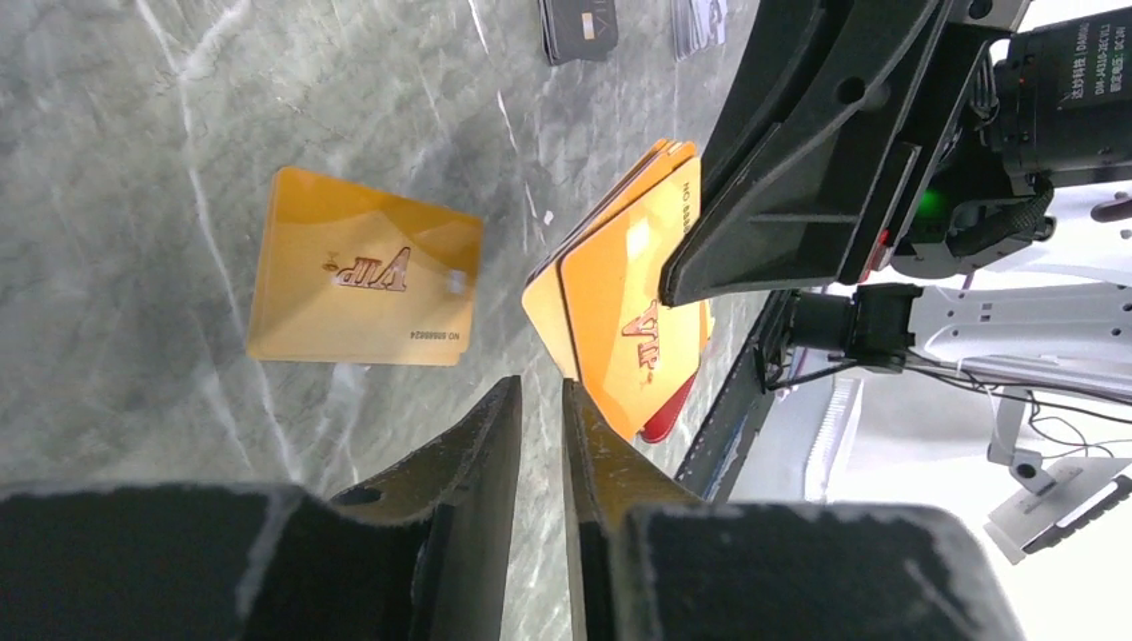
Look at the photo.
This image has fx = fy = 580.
1. Estimate the camera's range to the thin credit card near 367,274.
1. 344mm
2. 189mm
3. 104mm
4. 57mm
2.
2. Give me the width of the thin credit card near 367,274, please.
1. 56mm
2. 30mm
1.
